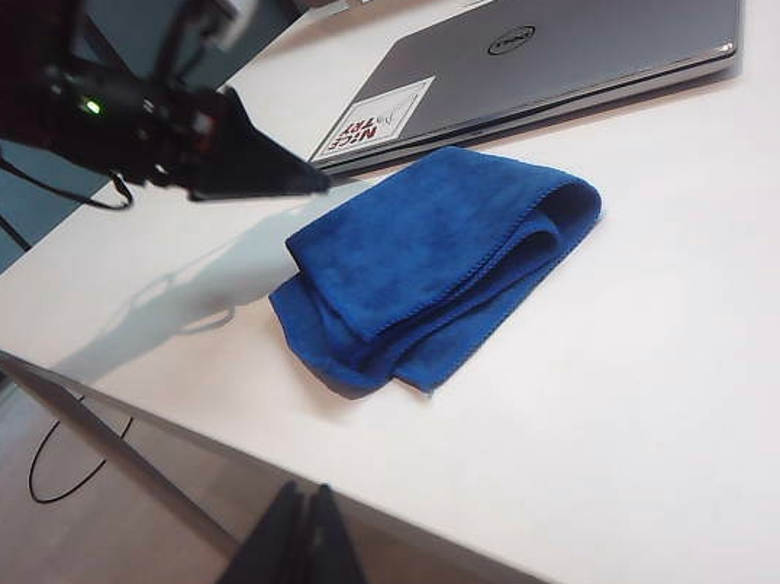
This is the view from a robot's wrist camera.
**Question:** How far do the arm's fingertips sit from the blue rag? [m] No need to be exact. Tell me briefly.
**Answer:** About 0.27m straight-line.

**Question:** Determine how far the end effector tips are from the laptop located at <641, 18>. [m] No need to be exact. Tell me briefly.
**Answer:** 0.44m, roughly.

